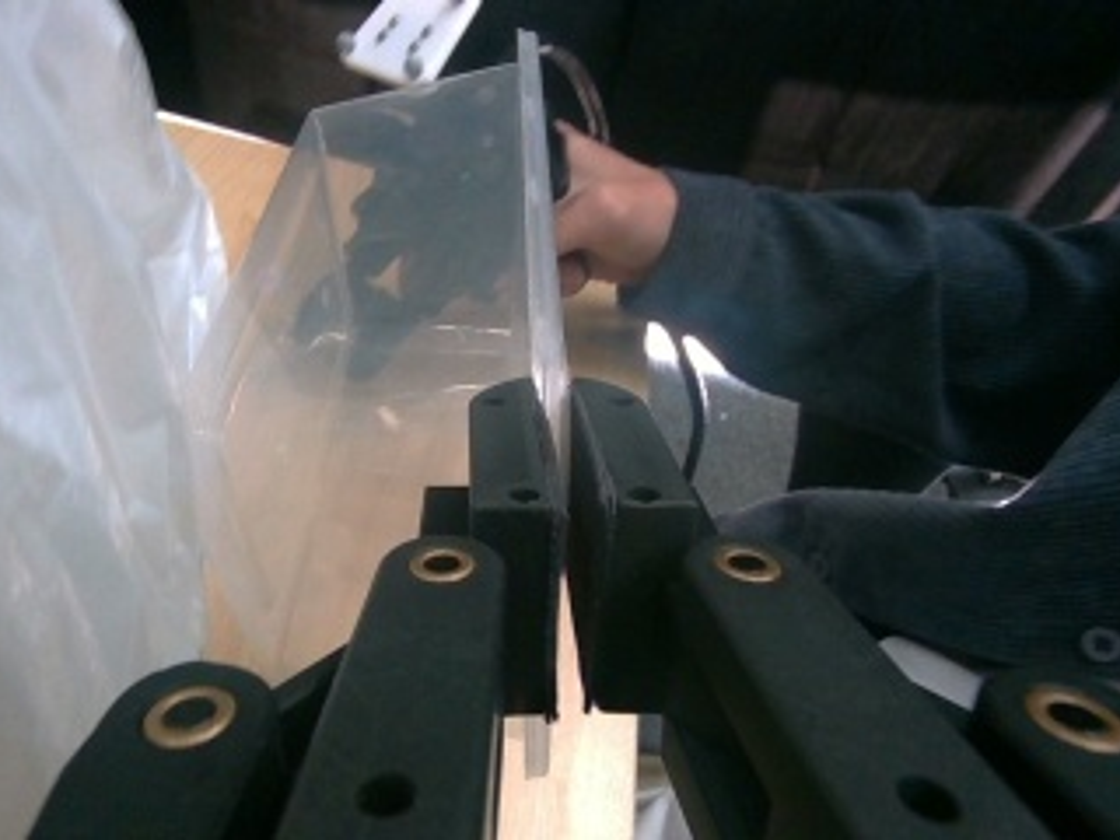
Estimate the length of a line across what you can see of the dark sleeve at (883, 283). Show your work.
Real size ≈ 11.8 cm
Edges: (862, 424), (897, 192)
Apparent size = √((897 - 862)² + (424 - 192)²) = 235 px
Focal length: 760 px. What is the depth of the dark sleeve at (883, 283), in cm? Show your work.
Distance from the camera = focal length × real size / apparent size = 760 × 11.8 / 235 = 38.2 cm
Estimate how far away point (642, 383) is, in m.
0.413
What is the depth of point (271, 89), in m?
1.311
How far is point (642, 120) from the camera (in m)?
1.239
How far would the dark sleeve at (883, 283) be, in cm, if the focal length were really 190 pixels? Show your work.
Distance from the camera = focal length × real size / apparent size = 190 × 11.8 / 235 = 9.5 cm
